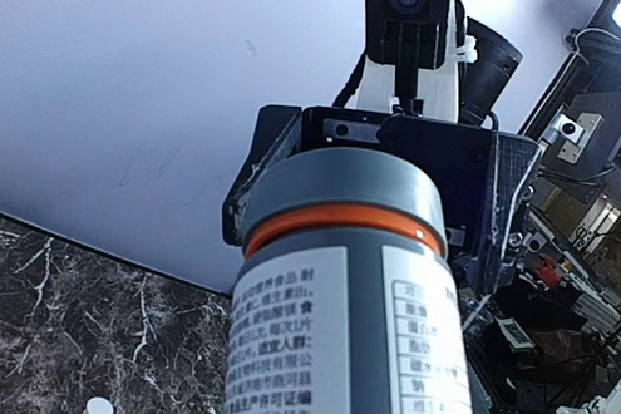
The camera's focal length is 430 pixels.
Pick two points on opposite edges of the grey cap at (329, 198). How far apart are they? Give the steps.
Actual size ≈ 4.4 cm
Edges: (250, 195), (440, 203)
Apparent size = √((440 - 250)² + (203 - 195)²) = 190 px
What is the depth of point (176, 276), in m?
0.768
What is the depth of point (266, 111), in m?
0.185
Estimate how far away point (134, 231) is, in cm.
70.2
